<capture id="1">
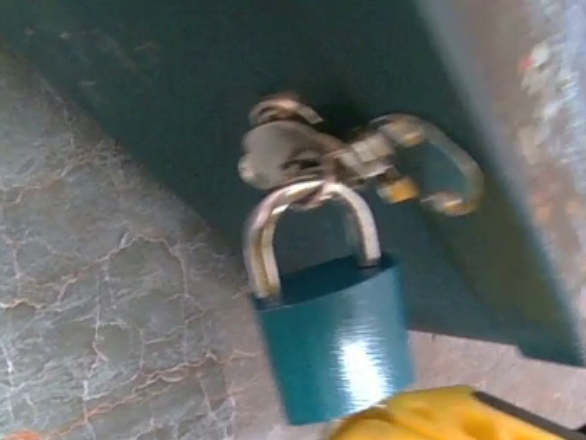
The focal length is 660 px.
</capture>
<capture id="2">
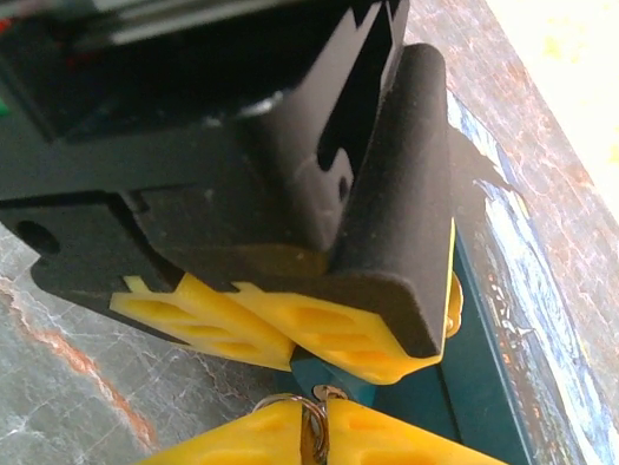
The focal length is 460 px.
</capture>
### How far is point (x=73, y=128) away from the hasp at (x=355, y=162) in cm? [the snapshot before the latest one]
7.0 cm

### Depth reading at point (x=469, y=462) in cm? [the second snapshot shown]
6.6 cm

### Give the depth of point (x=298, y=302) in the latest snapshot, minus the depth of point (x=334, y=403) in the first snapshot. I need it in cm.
-5.1 cm

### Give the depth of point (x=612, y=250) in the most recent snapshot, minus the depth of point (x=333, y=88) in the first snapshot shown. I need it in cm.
35.6 cm

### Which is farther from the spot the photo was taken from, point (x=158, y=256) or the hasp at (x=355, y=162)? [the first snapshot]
point (x=158, y=256)

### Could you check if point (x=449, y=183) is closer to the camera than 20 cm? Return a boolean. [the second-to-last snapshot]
true

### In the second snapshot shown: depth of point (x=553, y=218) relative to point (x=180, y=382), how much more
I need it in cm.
22.8 cm

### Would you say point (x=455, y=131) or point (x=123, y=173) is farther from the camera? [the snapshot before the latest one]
point (x=123, y=173)

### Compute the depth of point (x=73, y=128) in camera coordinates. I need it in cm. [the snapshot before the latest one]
13.9 cm

